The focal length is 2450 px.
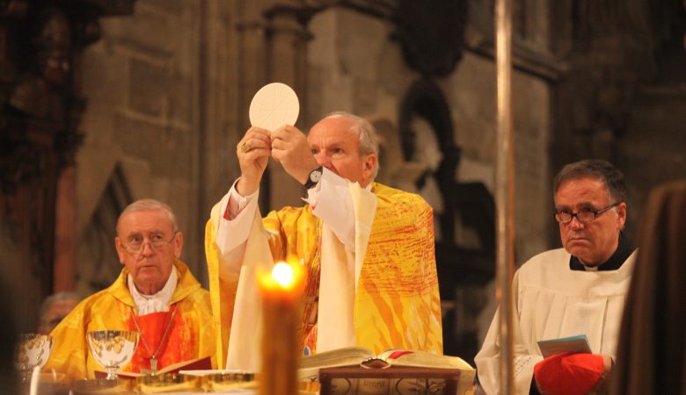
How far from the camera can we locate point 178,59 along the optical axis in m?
19.0

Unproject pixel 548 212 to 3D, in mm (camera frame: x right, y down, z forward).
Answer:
(2518, 189, 30062)

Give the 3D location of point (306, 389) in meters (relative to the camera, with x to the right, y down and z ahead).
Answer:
(-0.11, 0.58, 7.43)

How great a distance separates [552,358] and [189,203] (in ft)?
32.8

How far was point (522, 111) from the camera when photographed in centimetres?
3002

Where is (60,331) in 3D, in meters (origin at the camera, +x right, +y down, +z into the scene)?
(-1.27, 0.60, 11.02)

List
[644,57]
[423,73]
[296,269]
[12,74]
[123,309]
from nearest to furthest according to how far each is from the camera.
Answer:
1. [296,269]
2. [123,309]
3. [12,74]
4. [423,73]
5. [644,57]

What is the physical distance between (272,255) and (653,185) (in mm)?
20295

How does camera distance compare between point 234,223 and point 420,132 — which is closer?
point 234,223

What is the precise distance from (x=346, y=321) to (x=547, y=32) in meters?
22.3

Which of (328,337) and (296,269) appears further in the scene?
(328,337)

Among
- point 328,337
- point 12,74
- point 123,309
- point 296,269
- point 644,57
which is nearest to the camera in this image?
point 296,269

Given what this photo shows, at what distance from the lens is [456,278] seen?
26.7 m

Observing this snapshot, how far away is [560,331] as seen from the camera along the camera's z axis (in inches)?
401

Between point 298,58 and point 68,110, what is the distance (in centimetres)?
481

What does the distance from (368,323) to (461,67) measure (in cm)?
1796

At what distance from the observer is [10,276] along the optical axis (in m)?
4.27

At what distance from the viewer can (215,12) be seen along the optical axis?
1964 centimetres

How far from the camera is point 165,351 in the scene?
11127mm

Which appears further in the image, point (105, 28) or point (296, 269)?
point (105, 28)

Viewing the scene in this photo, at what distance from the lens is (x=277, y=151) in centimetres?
928

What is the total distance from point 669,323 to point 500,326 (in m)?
0.40

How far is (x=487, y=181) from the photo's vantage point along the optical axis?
27804mm
